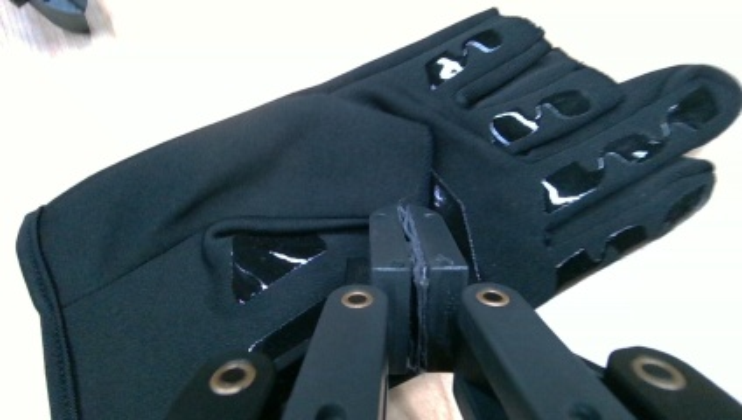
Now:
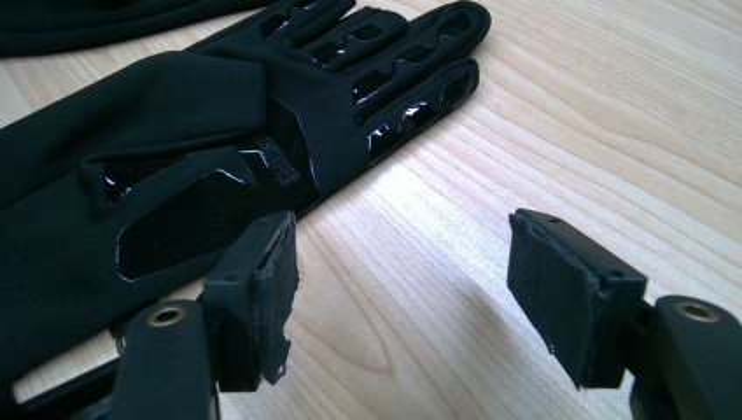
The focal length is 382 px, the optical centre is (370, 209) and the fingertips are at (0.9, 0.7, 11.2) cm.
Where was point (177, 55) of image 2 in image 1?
[325, 101]
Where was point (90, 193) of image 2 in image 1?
[214, 276]
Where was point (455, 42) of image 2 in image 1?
[695, 138]
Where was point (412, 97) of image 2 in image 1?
[622, 213]
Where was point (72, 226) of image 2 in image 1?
[195, 316]
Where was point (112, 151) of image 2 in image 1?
[243, 223]
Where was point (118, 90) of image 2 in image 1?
[253, 144]
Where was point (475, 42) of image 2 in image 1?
[715, 135]
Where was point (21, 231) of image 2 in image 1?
[139, 309]
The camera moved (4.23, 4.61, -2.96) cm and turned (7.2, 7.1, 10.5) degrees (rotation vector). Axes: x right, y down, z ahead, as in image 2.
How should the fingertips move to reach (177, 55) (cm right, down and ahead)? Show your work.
Match in image 1: (325, 101)
Lens distortion: small
With the camera's turn undone = (325, 101) rotated by (-7.2, -7.1, -10.5) degrees = (263, 163)
Parallax in y = 163 - 55 = 108 px
Pixels from centre = 163 - 209 = -46 px
Depth = (focal length × move down - pixels from centre × move ahead) / parallax = (382 × 4.61 - (-46) × (-2.96)) / 108 = (1761.02 - 136.16) / 108 = 1624.86 / 108 = 15.0 cm
Right of the camera = (x - centre x) × depth / focal length = (177 - 370) × 15.0 / 382 = -7.6 cm
Down from the camera = (y - centre y) × depth / focal length = (55 - 209) × 15.0 / 382 = -6.0 cm
Offset = (right, down, depth) - fingertips = (-7.6, -6.0, 15.0) - (0.9, 0.7, 11.2) = (-8.5, -6.7, 3.8) cm
Is that point where the fingertips would close? no
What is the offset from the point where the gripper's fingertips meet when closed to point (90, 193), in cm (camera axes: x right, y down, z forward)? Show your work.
Match in image 1: (214, 276)
Lens distortion: small
With the camera's turn undone = (214, 276) rotated by (-7.2, -7.1, -10.5) degrees = (170, 368)
Parallax in y = 368 - 193 = 175 px
Pixels from centre = 368 - 209 = 159 px
Depth = (focal length × move down - pixels from centre × move ahead) / parallax = (382 × 4.61 - 159 × (-2.96)) / 175 = (1761.02 - (-470.64)) / 175 = 2231.66 / 175 = 12.8 cm
Right of the camera = (x - centre x) × depth / focal length = (90 - 370) × 12.8 / 382 = -9.4 cm
Down from the camera = (y - centre y) × depth / focal length = (193 - 209) × 12.8 / 382 = -0.5 cm
Offset = (right, down, depth) - fingertips = (-9.4, -0.5, 12.8) - (0.9, 0.7, 11.2) = (-10.3, -1.2, 1.6) cm
Is that point where the fingertips would close? no
